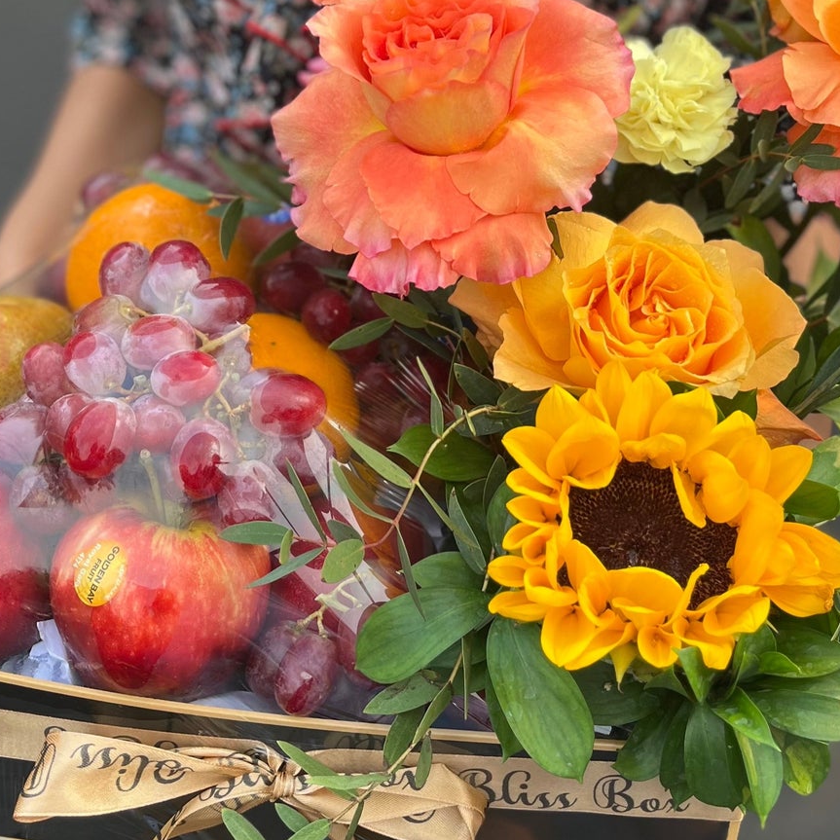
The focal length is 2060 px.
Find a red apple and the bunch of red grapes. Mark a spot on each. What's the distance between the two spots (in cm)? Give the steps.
Red apple: pixel (155, 604), depth ~ 70.0 cm
Bunch of red grapes: pixel (202, 434), depth ~ 71.5 cm
Offset across the image ~ 5.9 cm
Depth offset = 71.5 - 70.0 = 1.5 cm
Distance = sqrt(offset across the image**2 + depth offset**2) = sqrt(5.9**2 + 1.5**2) = 6.1 cm
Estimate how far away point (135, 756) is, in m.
0.719
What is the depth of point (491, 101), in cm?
63.9
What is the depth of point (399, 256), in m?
0.650
